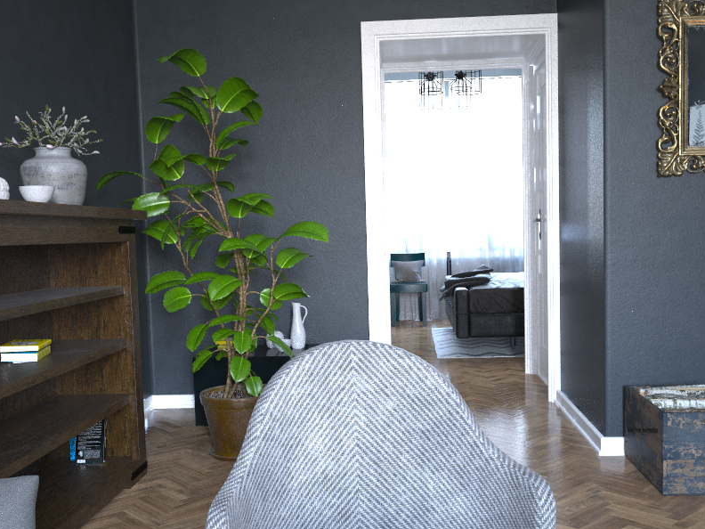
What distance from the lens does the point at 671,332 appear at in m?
3.54

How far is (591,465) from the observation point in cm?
342

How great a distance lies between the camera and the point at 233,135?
4.80 metres

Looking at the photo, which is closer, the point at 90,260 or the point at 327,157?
the point at 90,260

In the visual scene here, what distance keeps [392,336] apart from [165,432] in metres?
3.95

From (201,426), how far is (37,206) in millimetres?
2181

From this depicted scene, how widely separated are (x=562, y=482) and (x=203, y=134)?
2.92 metres

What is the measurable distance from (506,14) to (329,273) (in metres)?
1.84

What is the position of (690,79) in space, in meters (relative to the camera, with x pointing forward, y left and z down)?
(3.47, -1.48, -0.81)

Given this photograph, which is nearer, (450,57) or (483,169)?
(450,57)

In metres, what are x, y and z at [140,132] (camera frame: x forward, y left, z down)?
(4.84, 1.28, -0.80)

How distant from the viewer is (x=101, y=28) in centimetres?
430

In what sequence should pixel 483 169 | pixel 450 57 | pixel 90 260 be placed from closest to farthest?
1. pixel 90 260
2. pixel 450 57
3. pixel 483 169

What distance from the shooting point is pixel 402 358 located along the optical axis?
1690 millimetres

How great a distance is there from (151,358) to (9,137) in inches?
77.4

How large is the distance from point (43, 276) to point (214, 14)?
2.12 meters

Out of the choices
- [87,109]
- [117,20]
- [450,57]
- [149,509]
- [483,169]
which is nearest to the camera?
[149,509]

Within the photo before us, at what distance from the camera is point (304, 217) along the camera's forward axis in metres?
4.79

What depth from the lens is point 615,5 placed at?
3503 mm

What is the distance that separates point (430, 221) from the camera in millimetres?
9208

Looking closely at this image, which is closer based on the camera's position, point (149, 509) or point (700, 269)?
point (149, 509)

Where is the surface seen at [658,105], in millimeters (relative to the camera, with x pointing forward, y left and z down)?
(3508, -1356, -703)

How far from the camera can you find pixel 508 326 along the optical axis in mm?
6440
